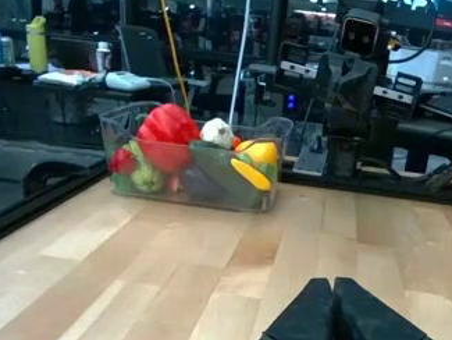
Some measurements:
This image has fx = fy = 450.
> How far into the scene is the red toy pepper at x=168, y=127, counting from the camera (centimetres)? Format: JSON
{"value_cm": 61.0}
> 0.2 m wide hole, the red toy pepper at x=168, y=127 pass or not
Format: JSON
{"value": true}
